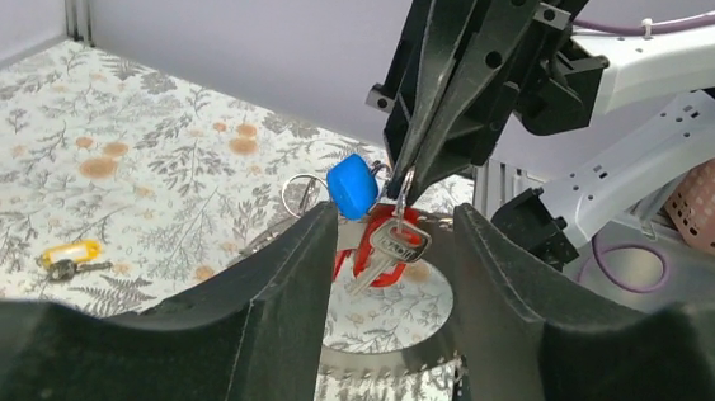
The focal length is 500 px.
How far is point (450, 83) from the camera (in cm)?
23.1
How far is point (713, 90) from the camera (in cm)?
47.2
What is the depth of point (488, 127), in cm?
26.9
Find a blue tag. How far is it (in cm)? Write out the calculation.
Pixel: (352, 183)
Edge pixels: (338, 164), (368, 210)
Span in the image = √((368 - 338)² + (210 - 164)²) = 55 px
Real span ≈ 2.1 cm
Depth = focal length × real span / span in the image = 500 × 2.1 / 55 = 19.1 cm
